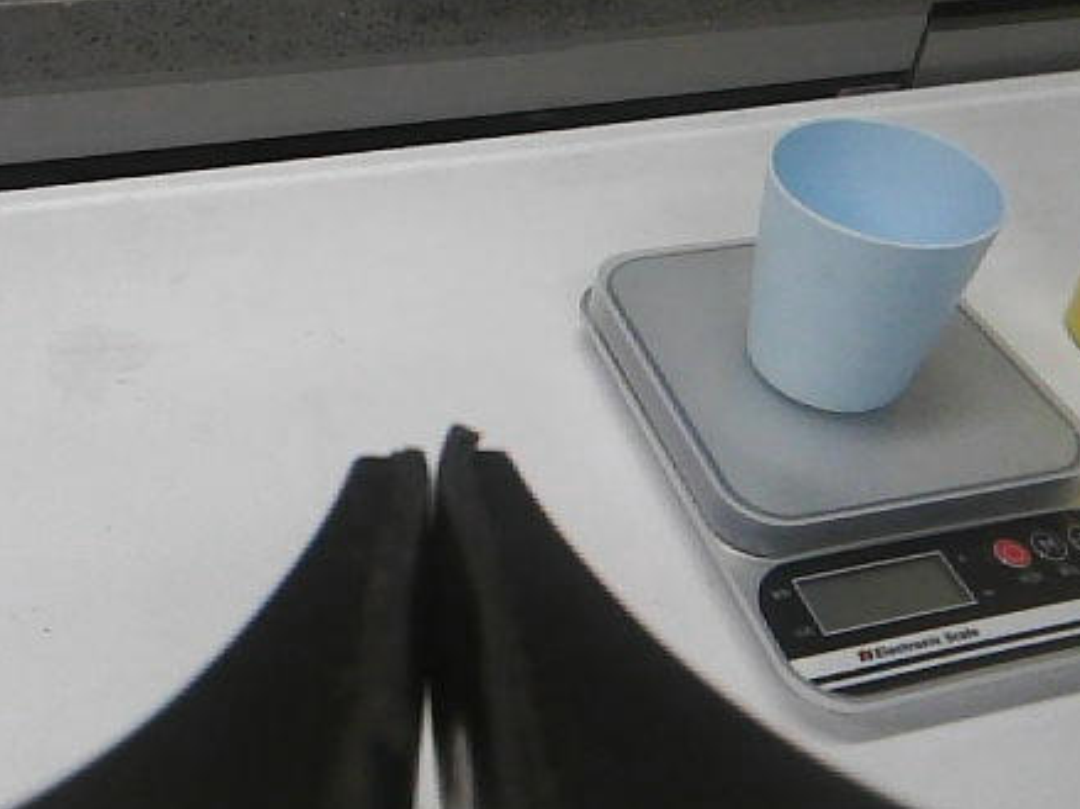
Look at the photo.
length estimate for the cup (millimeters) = 99
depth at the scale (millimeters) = 397
